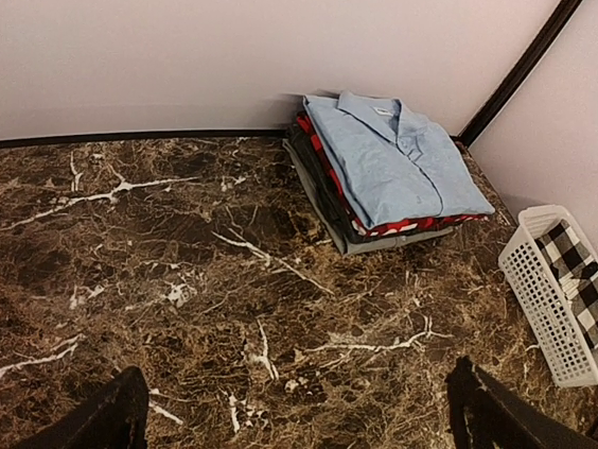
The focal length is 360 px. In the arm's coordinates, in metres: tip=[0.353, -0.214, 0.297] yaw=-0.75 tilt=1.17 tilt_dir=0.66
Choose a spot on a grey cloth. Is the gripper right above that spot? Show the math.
Grey cloth: at (348, 247)
Where the gripper would land: (197, 435)
Offset right in the picture ≈ 0.169 m
Offset up in the picture ≈ 0.245 m
Picture right, in the arm's axes = (cos(yaw), sin(yaw)) = (cos(-0.75), sin(-0.75)) = (0.732, -0.682)
Picture up, in the arm's axes = (-sin(yaw), cos(yaw)) = (0.682, 0.732)
Move = offset right * picture right + offset up * picture up = 0.169 * (0.732, -0.682) + 0.245 * (0.682, 0.732) = (0.291, 0.064) m
Target = tip + move = (0.353, -0.214) + (0.291, 0.064) = (0.644, -0.150) m
Distance to move = sqrt(0.291^2 + 0.064^2) = 0.298 m
Lined up (within 0.02 m)? 0.298 >= 0.02, so no
